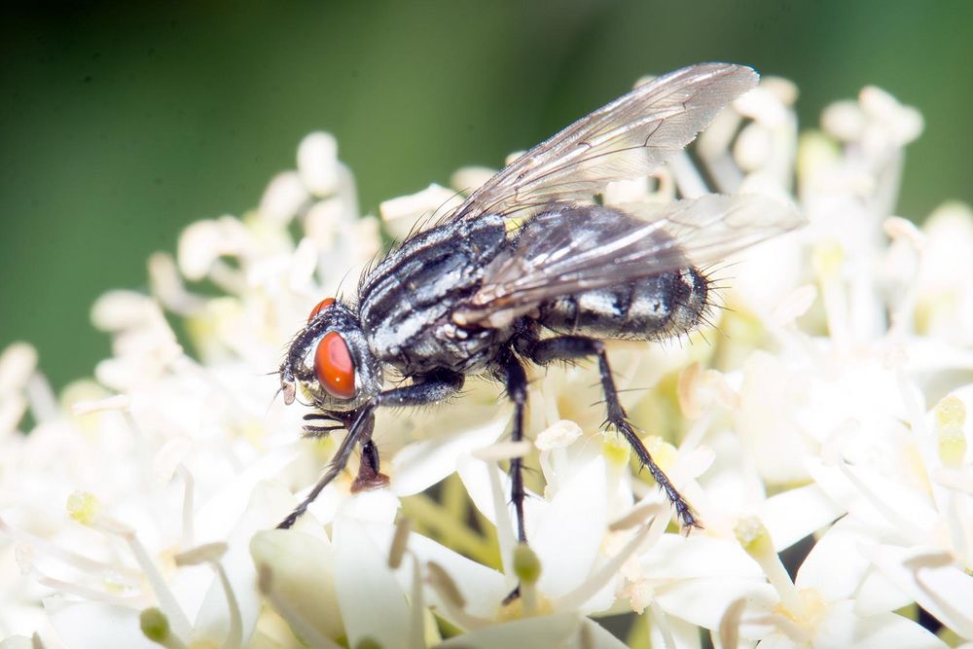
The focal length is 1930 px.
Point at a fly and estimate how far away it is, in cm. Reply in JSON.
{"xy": [535, 277], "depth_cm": 4.5}
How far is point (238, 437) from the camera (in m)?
0.05
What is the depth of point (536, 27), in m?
0.06
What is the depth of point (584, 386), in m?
0.05
